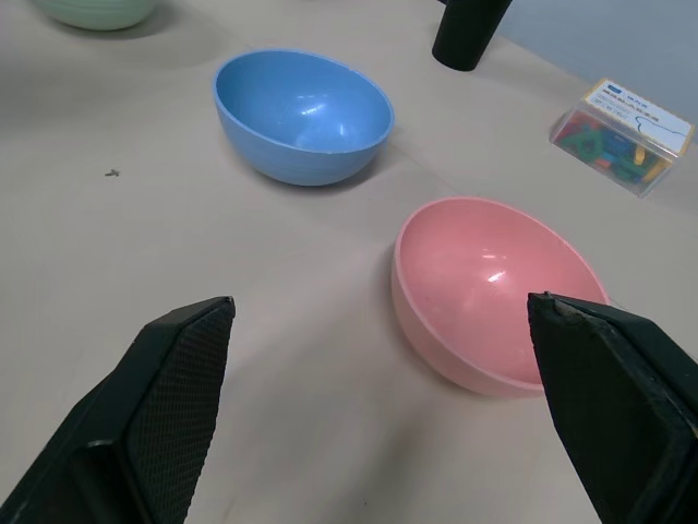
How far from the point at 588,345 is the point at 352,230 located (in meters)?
0.25

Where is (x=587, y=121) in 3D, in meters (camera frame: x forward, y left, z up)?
(0.456, -0.261, 0.150)

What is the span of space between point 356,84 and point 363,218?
0.12 metres

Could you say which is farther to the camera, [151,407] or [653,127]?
[653,127]

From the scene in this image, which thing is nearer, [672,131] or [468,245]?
[468,245]

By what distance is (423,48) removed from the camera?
562 mm

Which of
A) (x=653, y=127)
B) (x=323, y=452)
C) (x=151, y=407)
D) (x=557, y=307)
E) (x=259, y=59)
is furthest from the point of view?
(x=653, y=127)

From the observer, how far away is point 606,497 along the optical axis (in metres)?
0.07

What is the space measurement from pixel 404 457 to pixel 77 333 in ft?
0.61

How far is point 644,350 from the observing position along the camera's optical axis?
67mm

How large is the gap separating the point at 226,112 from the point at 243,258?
9.3cm

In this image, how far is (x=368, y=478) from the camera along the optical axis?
8.57 inches

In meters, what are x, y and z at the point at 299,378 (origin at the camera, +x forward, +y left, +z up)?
(0.241, 0.025, -0.065)

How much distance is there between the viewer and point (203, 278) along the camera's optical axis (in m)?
0.26

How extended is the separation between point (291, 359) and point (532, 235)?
0.579 ft

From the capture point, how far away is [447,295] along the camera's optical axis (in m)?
0.28

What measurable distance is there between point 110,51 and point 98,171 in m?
0.17

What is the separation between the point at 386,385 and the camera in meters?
0.25

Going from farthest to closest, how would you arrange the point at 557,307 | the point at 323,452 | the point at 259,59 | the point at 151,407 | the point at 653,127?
the point at 653,127 → the point at 259,59 → the point at 323,452 → the point at 557,307 → the point at 151,407

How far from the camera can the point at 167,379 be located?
0.219ft

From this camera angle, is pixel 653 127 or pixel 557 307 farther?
pixel 653 127

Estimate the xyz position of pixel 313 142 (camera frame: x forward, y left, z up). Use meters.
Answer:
(0.356, 0.025, 0.099)

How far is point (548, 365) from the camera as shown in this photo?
91 mm
